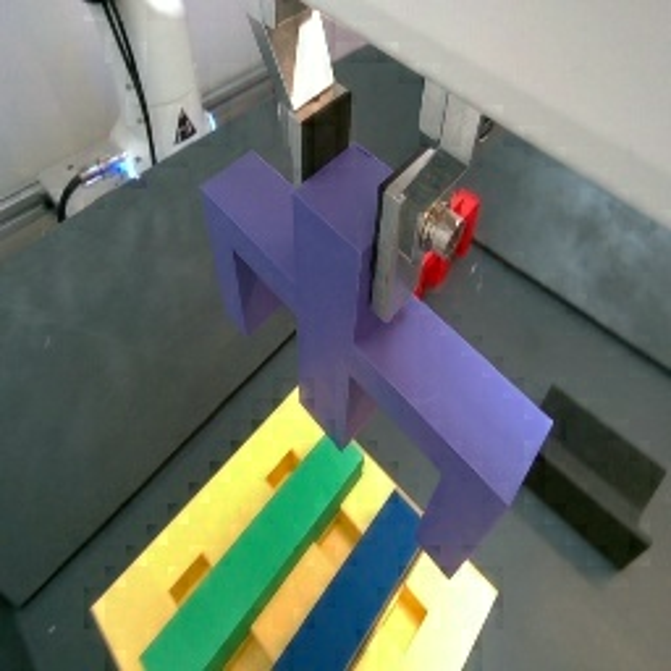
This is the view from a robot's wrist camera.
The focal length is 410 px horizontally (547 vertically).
> Which is at a greater distance from the camera, pixel [622, 630] or pixel [462, 205]?
pixel [462, 205]
> Which is at a greater distance from the camera, pixel [404, 625] or pixel [284, 331]?
pixel [284, 331]
> Which is at a greater distance from the camera, pixel [218, 79] or pixel [465, 315]?
pixel [218, 79]
> Distance from pixel [404, 625] to pixel [218, 79]? In m, please. Number only.
0.895
